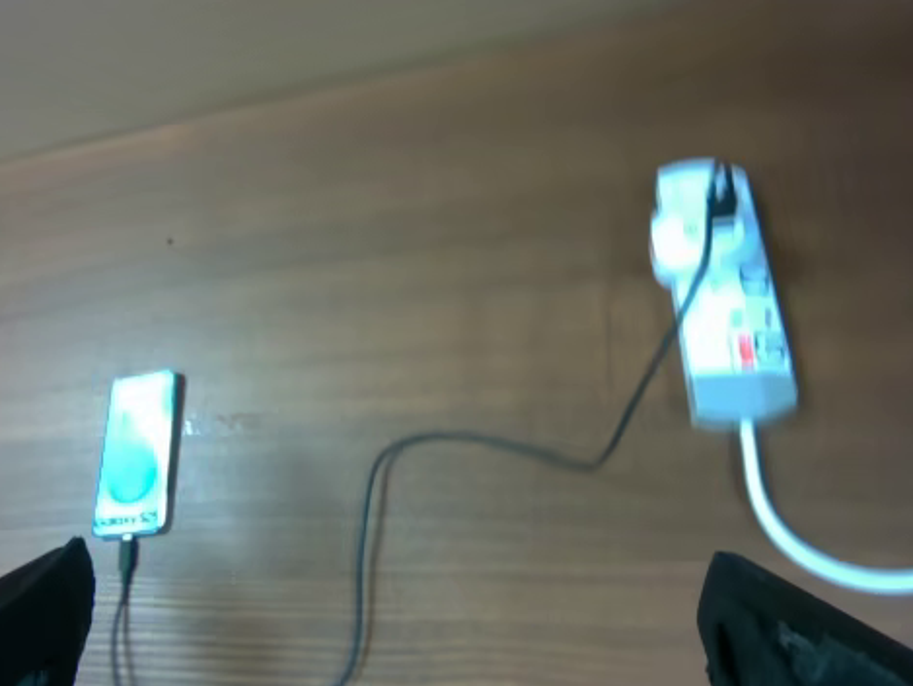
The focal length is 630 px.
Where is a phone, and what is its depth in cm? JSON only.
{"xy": [145, 396], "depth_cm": 57.9}
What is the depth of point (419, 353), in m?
0.524
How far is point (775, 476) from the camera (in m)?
0.414
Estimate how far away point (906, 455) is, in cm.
39.9
